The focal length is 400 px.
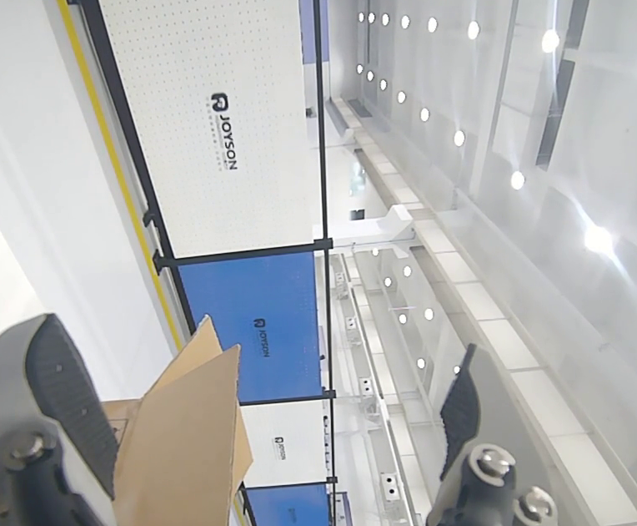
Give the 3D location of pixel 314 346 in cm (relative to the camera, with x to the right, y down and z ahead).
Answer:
(-2.1, 65.3, 309.1)

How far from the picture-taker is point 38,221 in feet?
4.645

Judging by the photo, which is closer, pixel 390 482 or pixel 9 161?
pixel 9 161

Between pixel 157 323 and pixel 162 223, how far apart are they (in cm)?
65.2

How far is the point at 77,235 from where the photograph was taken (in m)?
1.665

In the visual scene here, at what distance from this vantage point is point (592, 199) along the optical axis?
5941 millimetres

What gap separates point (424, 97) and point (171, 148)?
28.784 ft

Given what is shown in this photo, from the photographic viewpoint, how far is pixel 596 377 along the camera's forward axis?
5845mm

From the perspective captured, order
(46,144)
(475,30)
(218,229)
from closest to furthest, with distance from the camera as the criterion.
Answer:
(46,144)
(218,229)
(475,30)

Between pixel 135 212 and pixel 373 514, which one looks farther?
pixel 373 514

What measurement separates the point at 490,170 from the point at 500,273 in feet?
6.230

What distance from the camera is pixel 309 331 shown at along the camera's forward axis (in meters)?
3.010

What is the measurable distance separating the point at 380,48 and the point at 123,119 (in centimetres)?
1044.5

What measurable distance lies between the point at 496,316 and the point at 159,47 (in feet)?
22.909

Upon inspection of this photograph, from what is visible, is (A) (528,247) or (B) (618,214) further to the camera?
(A) (528,247)

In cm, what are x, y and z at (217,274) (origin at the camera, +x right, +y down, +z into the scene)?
(-68.6, 7.3, 270.1)

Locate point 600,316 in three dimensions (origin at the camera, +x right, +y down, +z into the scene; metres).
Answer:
(3.896, 0.757, 5.839)

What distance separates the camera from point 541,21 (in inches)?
263.44

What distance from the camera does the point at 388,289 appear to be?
32.578 ft

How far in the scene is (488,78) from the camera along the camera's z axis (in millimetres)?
7856

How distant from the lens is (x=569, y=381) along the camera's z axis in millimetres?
6288

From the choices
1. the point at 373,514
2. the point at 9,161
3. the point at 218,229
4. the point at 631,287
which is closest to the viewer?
the point at 9,161

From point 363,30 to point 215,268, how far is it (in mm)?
10264
